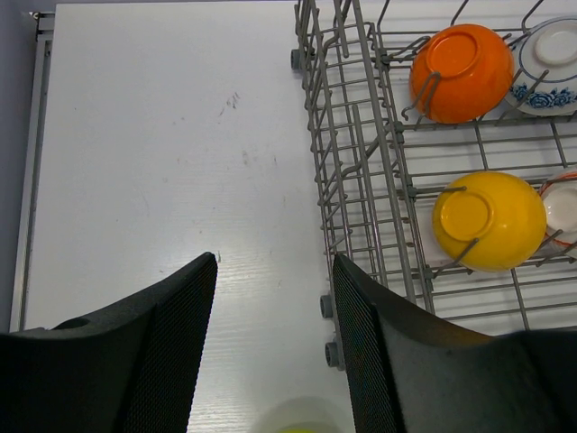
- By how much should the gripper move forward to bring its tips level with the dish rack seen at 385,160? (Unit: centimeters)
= 9.1
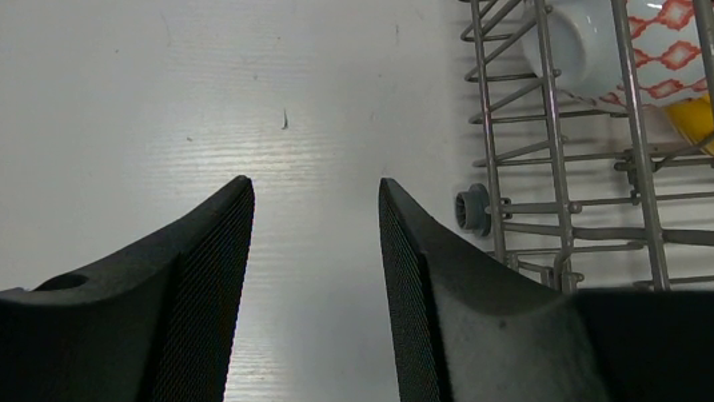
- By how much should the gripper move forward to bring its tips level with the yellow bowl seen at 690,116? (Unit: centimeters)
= 12.9
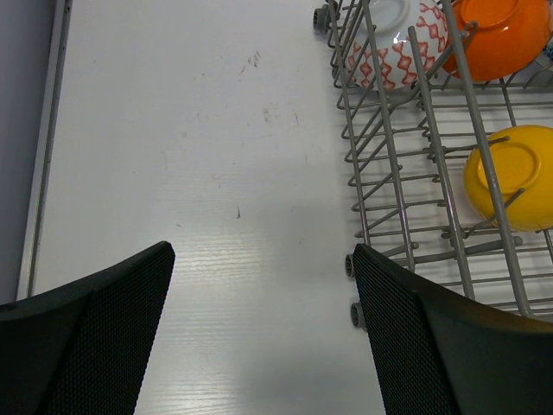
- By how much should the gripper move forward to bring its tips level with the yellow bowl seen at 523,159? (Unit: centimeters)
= 15.6
